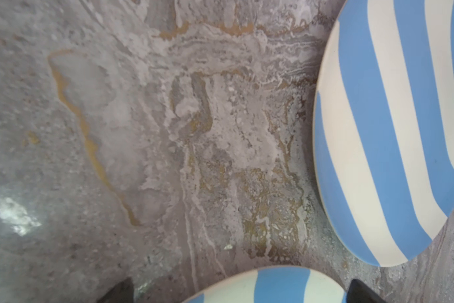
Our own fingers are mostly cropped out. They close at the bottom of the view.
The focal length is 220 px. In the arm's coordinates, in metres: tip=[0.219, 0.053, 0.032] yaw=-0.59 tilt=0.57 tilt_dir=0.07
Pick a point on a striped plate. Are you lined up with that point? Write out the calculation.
Striped plate: pixel (396, 102)
Where the gripper would land: (217, 264)
Gap right in the image ≈ 0.140 m
Gap up in the image ≈ 0.083 m
Image right, in the arm's axes = (cos(yaw), sin(yaw)) = (cos(-0.59), sin(-0.59)) = (0.831, -0.556)
Image up, in the arm's axes = (-sin(yaw), cos(yaw)) = (0.556, 0.831)
Move = gap right × image right + gap up × image up = 0.140 × (0.831, -0.556) + 0.083 × (0.556, 0.831) = (0.162, -0.009) m
Target = tip + move = (0.219, 0.053) + (0.162, -0.009) = (0.381, 0.044) m
Distance to move = √(0.162² + (-0.009)²) = 0.162 m
Lined up (within 0.02 m)? 0.162 ≥ 0.02, so no
